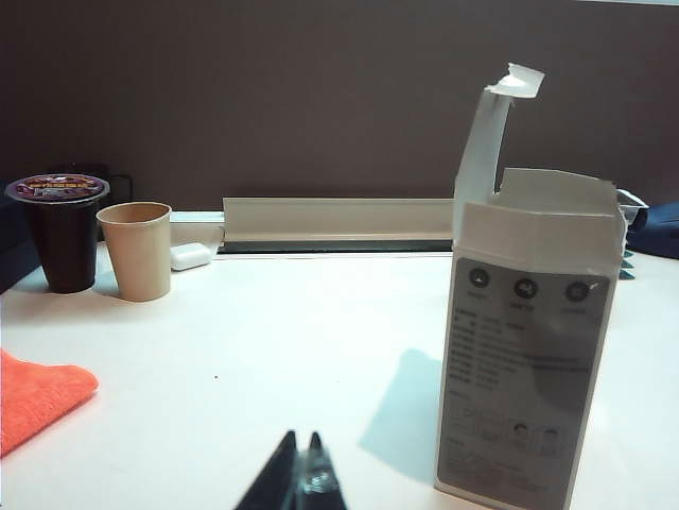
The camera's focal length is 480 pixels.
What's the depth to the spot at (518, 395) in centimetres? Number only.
26.0
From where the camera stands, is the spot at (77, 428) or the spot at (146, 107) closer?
spot at (77, 428)
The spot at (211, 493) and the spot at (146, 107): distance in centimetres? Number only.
57.1
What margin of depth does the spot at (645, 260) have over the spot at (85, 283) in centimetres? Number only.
14.3
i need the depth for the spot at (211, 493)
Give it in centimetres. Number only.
30.2
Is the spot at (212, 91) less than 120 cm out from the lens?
yes
